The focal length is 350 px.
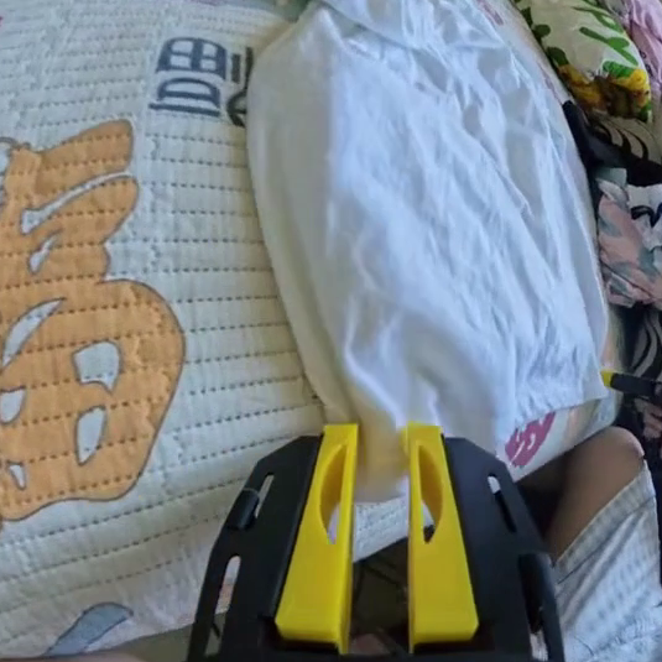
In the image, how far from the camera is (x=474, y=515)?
0.072 meters

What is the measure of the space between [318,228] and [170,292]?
0.231ft

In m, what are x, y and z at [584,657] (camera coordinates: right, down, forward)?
(0.253, 0.316, 0.177)

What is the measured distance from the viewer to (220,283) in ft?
0.509

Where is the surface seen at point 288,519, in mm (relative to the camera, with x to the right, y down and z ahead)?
(-12, 45, 77)

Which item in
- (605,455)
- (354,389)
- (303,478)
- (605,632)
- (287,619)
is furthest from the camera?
(605,455)

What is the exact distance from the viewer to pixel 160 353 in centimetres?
13.6

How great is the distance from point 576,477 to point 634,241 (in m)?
0.492

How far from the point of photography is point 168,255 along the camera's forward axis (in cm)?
14.5

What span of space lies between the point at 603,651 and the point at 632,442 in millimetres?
389

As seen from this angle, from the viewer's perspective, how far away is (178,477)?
0.418 feet

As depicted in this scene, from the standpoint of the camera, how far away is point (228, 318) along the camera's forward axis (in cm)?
15.4

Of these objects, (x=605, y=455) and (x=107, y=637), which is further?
(x=605, y=455)

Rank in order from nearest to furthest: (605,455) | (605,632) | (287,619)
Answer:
(287,619), (605,632), (605,455)

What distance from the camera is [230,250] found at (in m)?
0.160

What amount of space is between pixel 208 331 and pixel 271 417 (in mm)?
48

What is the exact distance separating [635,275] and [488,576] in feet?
2.499

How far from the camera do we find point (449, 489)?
0.268 feet

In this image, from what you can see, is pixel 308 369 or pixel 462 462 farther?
pixel 308 369

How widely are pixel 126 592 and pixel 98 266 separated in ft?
0.438

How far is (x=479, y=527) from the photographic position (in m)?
0.068

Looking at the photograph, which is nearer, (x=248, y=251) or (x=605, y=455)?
(x=248, y=251)

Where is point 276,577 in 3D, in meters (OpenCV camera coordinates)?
(-0.013, 0.051, 0.061)
